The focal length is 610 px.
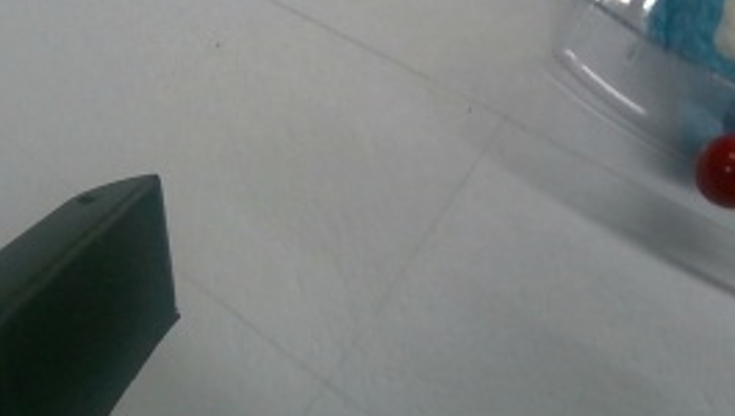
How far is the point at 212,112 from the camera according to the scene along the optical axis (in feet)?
0.657

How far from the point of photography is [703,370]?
14.7cm

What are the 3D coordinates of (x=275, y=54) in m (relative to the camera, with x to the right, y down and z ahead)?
(-0.031, -0.052, 0.204)

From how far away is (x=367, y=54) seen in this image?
0.648ft

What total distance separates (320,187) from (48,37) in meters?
0.125

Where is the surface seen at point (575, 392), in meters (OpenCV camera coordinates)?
(0.052, 0.046, 0.151)

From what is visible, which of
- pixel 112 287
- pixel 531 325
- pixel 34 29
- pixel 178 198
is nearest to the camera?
pixel 112 287

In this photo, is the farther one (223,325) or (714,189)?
(223,325)

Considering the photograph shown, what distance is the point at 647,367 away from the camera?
0.492 ft

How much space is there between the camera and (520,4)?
194 mm

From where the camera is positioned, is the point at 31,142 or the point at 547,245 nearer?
the point at 547,245

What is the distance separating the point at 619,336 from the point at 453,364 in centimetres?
4.3

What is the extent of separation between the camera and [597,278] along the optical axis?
15.9 centimetres

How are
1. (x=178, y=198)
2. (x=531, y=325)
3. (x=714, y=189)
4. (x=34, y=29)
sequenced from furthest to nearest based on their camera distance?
(x=34, y=29)
(x=178, y=198)
(x=531, y=325)
(x=714, y=189)

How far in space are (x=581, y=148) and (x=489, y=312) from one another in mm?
55

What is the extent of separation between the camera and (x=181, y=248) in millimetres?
185

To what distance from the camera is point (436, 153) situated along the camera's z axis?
18.0cm

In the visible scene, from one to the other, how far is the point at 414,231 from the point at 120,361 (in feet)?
0.342

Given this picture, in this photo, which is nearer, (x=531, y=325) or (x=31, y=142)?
(x=531, y=325)

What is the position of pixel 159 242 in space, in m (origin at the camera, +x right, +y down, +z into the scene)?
(-0.029, 0.005, 0.088)

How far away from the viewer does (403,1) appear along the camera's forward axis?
0.203 metres

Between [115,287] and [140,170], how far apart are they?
12.8 cm

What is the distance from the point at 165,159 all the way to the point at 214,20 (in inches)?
2.16
